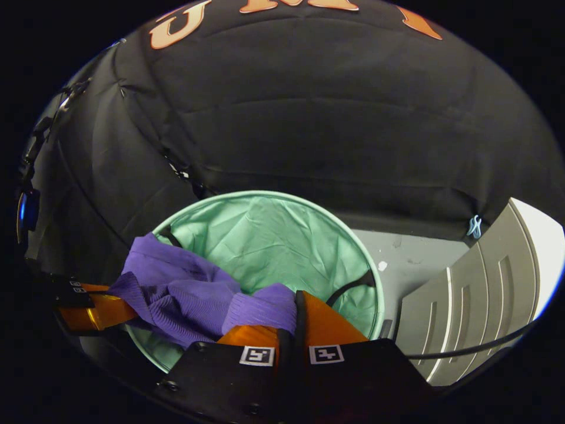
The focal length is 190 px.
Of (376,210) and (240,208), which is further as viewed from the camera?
(376,210)

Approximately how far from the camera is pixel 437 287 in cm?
32.9

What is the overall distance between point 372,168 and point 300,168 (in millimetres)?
281

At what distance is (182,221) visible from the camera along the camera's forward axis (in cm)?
31.9

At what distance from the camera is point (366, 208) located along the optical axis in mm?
812

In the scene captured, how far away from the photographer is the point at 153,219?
0.732 metres

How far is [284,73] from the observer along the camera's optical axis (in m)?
0.424

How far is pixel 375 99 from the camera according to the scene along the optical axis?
0.435 m

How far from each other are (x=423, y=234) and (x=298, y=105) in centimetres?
97.7

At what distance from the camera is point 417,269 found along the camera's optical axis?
744 millimetres

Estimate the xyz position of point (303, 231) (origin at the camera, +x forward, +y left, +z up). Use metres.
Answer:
(0.366, -0.042, -0.042)

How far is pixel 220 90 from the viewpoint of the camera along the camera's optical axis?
482mm

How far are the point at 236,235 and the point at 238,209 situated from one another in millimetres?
70

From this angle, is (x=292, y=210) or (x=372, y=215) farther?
(x=372, y=215)

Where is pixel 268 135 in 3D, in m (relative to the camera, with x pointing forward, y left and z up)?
(0.617, 0.052, 0.305)

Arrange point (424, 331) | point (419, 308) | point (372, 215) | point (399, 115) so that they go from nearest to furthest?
point (424, 331)
point (419, 308)
point (399, 115)
point (372, 215)

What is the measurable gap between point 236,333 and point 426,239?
115.9 centimetres

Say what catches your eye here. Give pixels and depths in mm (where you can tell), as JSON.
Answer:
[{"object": "sweater", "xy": [187, 291]}, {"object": "grey ridged panel", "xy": [469, 312]}, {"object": "hamper", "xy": [275, 235], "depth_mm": 398}, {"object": "pale grey floor", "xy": [411, 259], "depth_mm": 793}]
